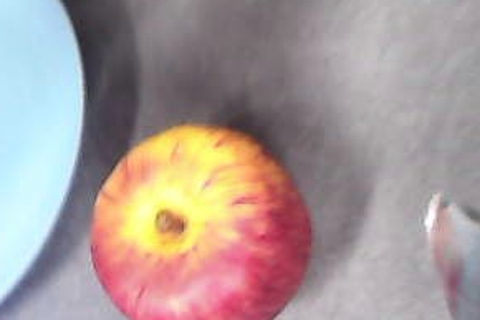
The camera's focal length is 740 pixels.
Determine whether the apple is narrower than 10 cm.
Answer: yes
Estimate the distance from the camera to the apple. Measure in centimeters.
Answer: around 23.0 cm
